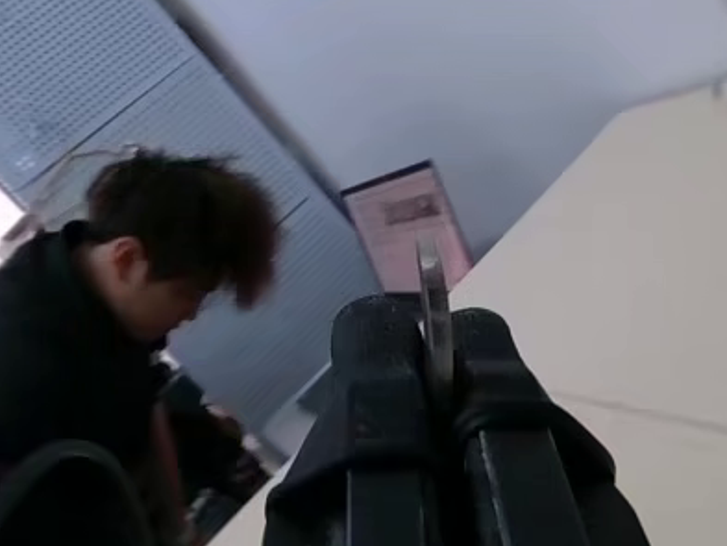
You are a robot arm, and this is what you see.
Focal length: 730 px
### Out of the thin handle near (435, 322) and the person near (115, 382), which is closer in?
the thin handle

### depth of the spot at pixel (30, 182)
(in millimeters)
about 1366 millimeters

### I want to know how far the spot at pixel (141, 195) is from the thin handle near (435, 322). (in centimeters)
about 82.6 centimeters

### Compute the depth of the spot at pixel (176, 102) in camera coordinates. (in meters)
about 1.467 meters

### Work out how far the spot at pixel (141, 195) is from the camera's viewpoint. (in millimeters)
about 858 millimeters

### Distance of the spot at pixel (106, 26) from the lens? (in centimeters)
about 141.3 centimeters

